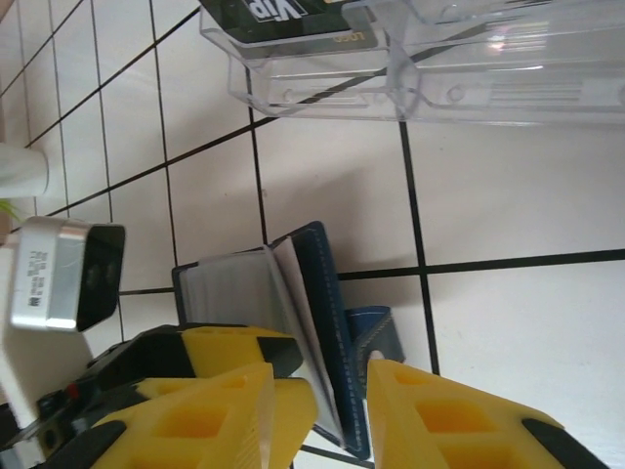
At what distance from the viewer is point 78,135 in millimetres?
406

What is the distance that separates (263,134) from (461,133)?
0.401 feet

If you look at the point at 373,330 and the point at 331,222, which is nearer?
the point at 373,330

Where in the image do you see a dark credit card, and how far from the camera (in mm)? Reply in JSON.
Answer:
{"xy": [283, 20], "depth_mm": 172}

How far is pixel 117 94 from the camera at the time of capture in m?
0.351

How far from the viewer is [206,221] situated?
0.913 feet

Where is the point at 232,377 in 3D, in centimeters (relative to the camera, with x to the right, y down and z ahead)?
(-1.6, 2.9, 8.0)

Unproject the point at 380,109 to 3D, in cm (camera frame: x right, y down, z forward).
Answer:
(3.4, -6.4, 19.1)

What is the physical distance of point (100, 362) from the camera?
17.3cm

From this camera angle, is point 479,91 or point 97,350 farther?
point 97,350

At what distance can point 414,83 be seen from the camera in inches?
7.06

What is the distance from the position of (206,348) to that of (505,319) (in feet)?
0.458

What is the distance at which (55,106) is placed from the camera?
1.447ft

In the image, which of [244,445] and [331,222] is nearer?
[244,445]

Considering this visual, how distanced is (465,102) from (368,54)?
58 millimetres

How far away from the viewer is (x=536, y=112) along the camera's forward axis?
0.494 feet

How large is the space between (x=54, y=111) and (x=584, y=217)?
52.0 cm

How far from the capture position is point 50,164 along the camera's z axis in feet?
1.490

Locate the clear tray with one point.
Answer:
(469,68)
